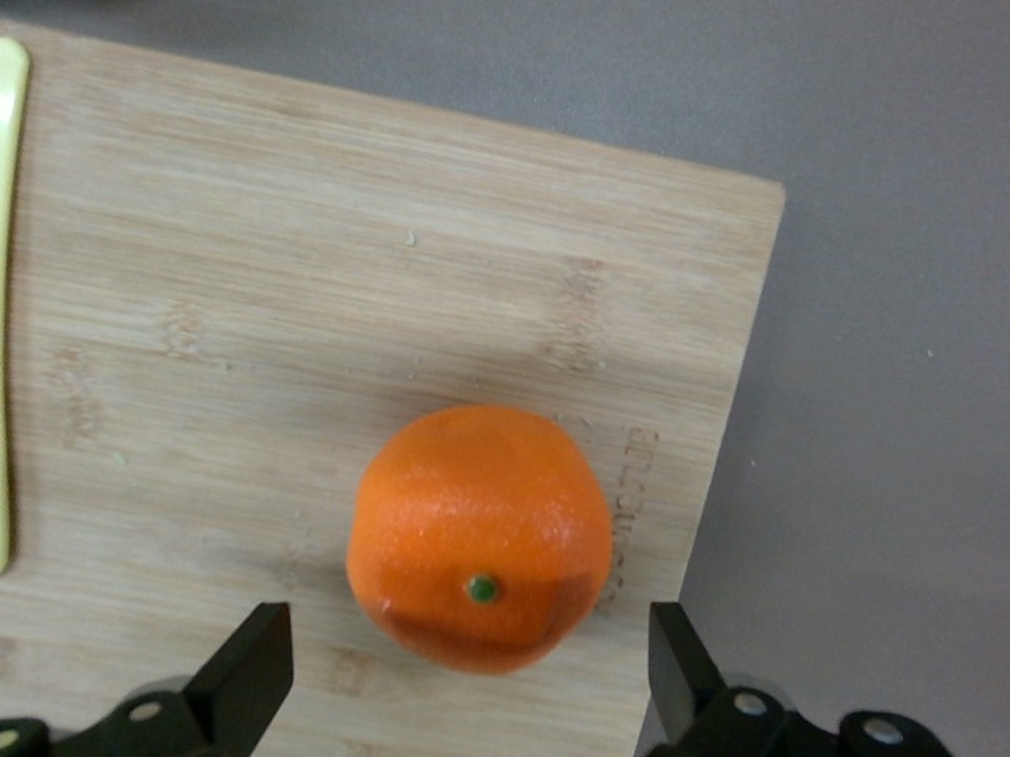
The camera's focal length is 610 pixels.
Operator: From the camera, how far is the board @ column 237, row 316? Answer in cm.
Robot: 19.4 cm
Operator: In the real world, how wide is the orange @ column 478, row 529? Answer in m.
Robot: 0.070 m
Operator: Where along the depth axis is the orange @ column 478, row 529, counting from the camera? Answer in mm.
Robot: 149 mm
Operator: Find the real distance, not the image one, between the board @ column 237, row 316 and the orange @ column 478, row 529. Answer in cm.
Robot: 10.7 cm
